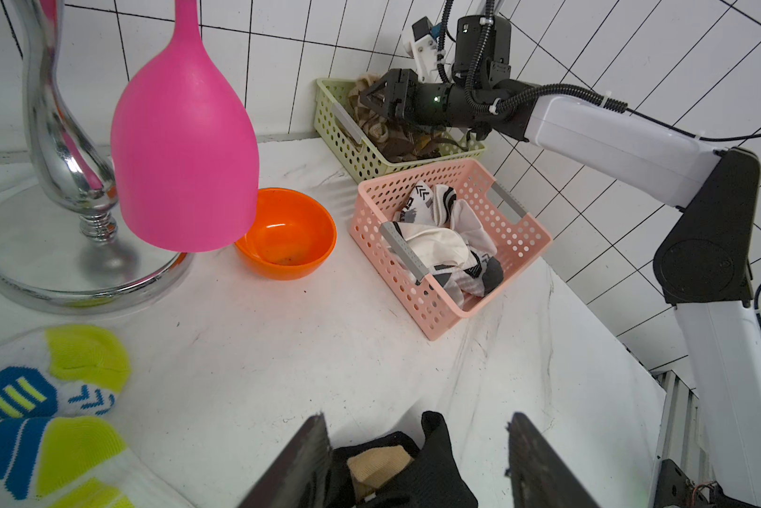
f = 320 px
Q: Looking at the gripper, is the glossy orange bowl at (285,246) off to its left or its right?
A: Left
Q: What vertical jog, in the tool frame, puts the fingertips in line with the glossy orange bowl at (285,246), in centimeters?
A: Down 8.6cm
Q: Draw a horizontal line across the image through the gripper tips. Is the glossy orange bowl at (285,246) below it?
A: No
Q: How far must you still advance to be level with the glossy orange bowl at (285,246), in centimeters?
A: 28.1cm
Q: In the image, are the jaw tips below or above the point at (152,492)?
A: Above
